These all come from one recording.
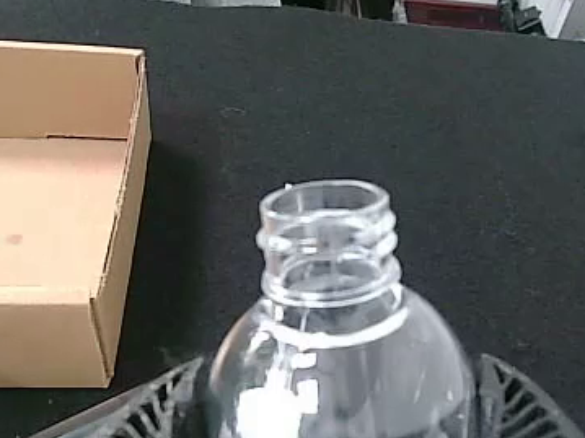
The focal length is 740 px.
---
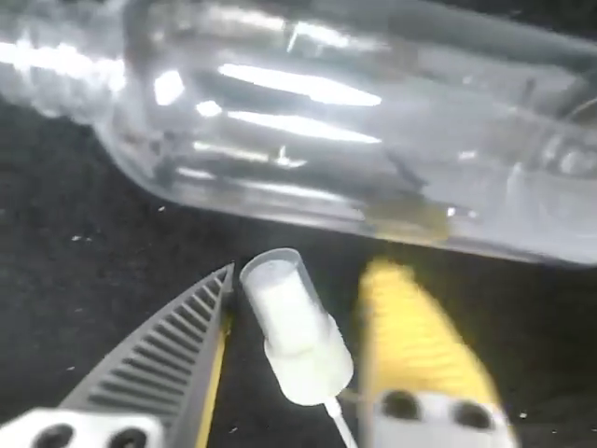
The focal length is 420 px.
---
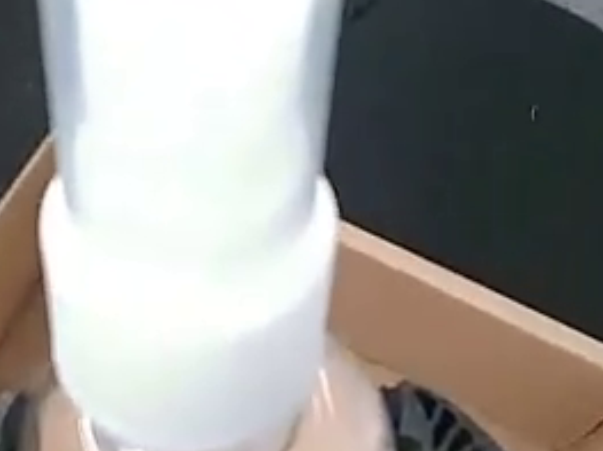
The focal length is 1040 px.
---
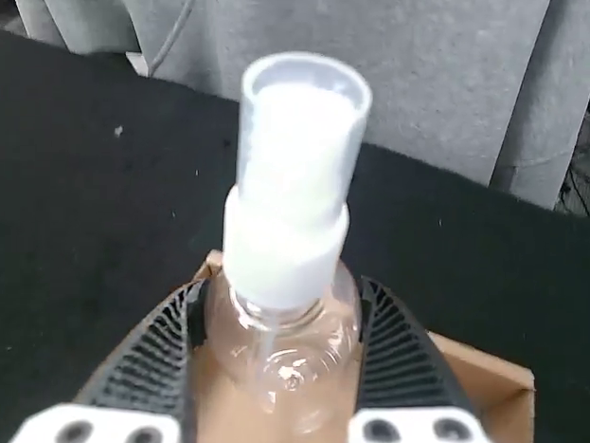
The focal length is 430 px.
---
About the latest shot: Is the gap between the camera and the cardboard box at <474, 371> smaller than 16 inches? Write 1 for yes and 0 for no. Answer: 1
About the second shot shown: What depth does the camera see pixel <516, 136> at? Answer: 4.2 inches, roughly.
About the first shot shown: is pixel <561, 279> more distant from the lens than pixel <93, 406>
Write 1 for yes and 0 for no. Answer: 1
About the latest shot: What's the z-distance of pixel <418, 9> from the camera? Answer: 10.3 inches or so.
